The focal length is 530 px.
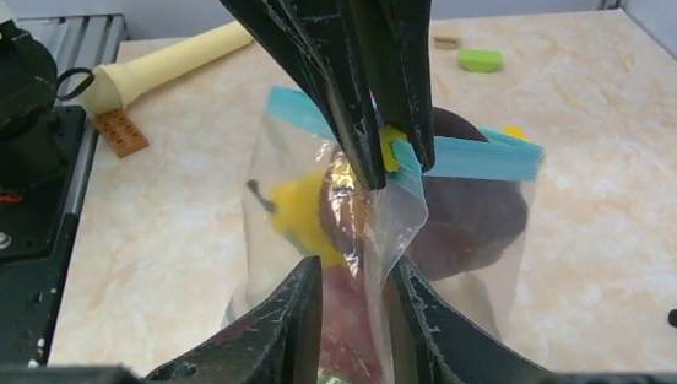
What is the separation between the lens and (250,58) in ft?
2.165

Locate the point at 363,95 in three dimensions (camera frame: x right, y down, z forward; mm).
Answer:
(6, -23, 127)

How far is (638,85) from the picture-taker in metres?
0.627

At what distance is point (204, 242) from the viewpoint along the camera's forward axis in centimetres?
46.0

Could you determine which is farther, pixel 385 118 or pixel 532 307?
pixel 532 307

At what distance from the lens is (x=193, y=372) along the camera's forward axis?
7.3 cm

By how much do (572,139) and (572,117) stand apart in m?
0.041

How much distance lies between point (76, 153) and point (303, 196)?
1.452 feet

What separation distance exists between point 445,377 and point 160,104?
57.6cm

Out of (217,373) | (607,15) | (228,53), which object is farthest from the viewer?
(607,15)

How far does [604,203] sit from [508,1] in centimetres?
43.5

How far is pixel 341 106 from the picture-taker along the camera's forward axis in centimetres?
12.7

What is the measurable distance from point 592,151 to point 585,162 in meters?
0.022

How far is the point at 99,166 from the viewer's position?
1.728 feet

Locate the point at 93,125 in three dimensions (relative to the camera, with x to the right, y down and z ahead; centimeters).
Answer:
(-25.4, -6.9, 56.7)

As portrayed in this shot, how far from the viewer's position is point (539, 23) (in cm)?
72.7

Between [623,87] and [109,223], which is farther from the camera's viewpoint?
[623,87]

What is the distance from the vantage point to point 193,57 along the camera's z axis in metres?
0.625

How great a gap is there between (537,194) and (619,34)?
0.369 meters

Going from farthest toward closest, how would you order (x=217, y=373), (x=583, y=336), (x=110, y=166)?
1. (x=110, y=166)
2. (x=583, y=336)
3. (x=217, y=373)

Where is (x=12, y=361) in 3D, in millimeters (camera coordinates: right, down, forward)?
(-229, 119, 384)

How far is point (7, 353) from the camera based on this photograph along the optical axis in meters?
0.388

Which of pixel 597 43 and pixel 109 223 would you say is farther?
pixel 597 43
